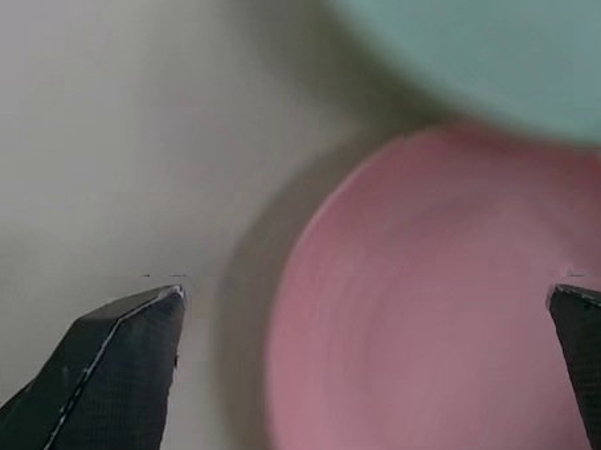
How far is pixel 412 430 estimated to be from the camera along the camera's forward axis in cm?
17.7

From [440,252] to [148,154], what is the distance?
11.4 cm

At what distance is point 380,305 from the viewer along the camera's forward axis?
0.188m

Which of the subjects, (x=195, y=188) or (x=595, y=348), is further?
(x=195, y=188)

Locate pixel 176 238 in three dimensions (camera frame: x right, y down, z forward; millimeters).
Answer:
(-43, 5, 182)

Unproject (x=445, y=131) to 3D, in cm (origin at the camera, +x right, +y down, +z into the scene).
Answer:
(5.5, -3.5, 19.8)

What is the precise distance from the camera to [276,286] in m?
0.182

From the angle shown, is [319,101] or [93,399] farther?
[319,101]

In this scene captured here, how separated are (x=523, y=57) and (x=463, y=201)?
0.078m

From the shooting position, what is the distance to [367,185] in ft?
0.629

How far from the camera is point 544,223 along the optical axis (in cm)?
21.3

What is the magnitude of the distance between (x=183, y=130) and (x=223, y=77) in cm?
2.7

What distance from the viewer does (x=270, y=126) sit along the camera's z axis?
0.656 ft

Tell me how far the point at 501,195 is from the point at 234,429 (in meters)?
0.138

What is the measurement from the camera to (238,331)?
17.5 cm

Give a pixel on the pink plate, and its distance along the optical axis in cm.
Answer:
[478,401], 18.5 cm

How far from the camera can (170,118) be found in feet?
0.639

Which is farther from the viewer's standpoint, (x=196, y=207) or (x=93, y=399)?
(x=196, y=207)
